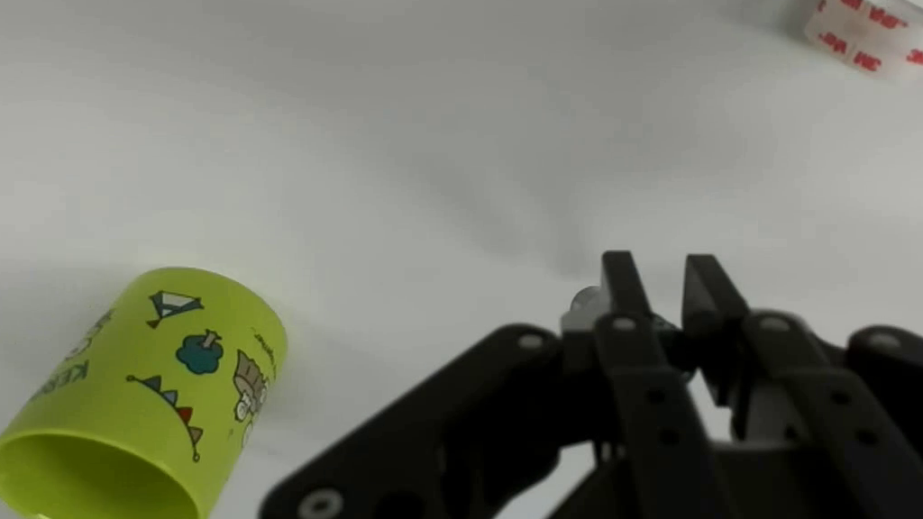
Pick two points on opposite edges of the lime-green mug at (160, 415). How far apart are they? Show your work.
True span: about 8.0 cm
Edges: (59, 365), (239, 454)
Apparent span = sqrt((239 - 59)^2 + (454 - 365)^2) = 201 px
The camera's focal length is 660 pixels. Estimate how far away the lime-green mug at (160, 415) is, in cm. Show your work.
Distance = focal length * true span / apparent span = 660 * 8.0 / 201 = 26.3 cm
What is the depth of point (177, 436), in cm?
25.4
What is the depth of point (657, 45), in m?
0.246
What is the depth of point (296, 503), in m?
0.083
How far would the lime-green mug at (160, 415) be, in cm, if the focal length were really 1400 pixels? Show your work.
Distance = focal length * true span / apparent span = 1400 * 8.0 / 201 = 55.7 cm
